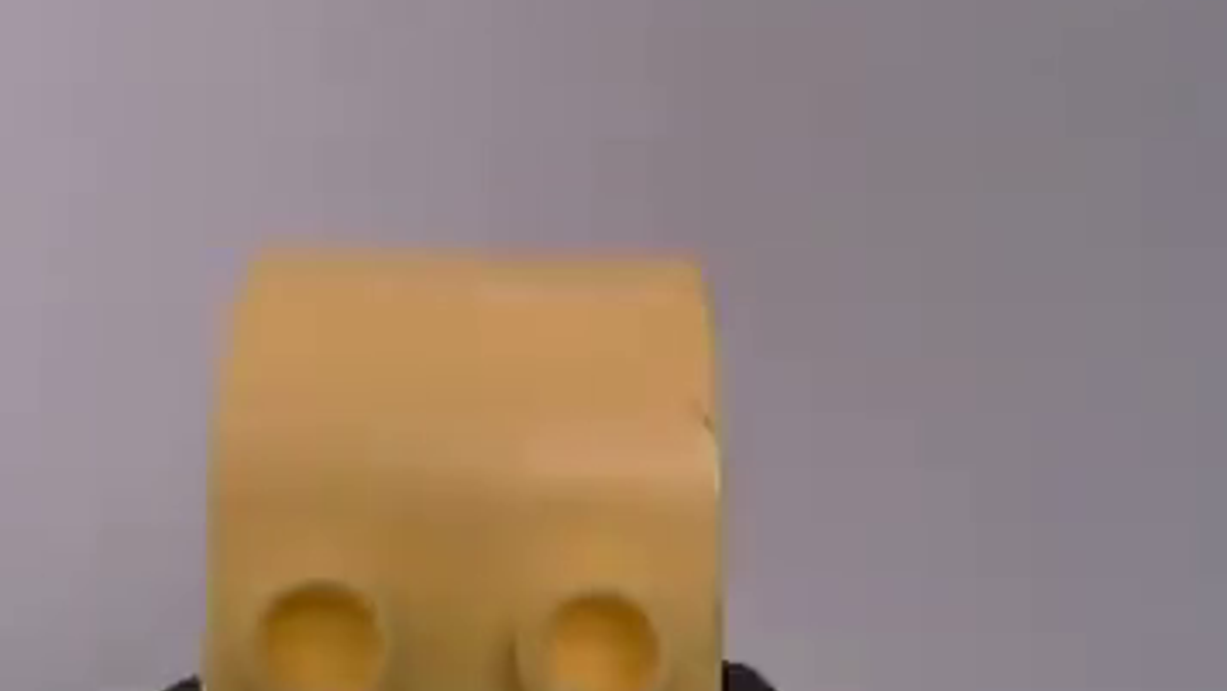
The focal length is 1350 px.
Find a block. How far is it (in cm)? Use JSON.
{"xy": [462, 572], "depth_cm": 8.3}
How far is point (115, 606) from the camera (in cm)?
22.0
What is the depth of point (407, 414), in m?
0.084
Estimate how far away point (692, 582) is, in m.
0.083
